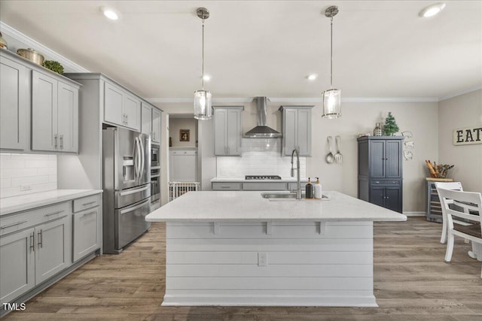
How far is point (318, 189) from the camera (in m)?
2.342
